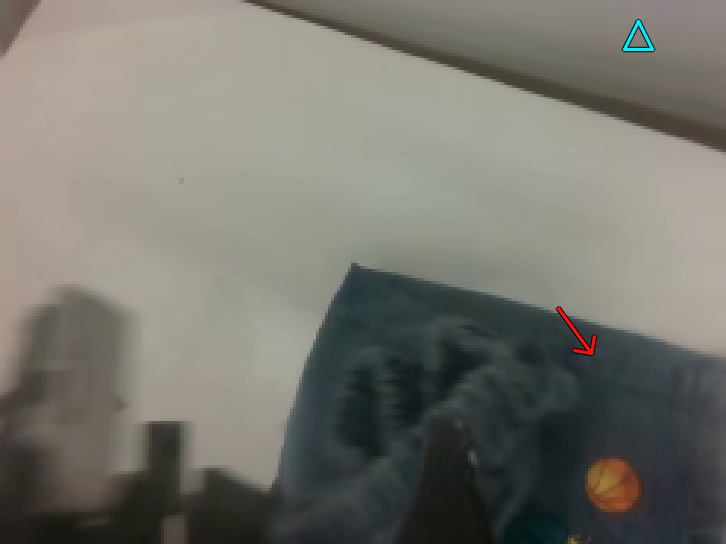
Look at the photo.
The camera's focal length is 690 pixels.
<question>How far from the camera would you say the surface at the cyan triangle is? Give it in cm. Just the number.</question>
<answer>45.6</answer>
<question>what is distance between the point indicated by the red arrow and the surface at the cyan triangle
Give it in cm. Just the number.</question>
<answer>21.4</answer>
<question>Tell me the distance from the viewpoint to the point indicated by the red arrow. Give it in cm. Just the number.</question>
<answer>40.9</answer>
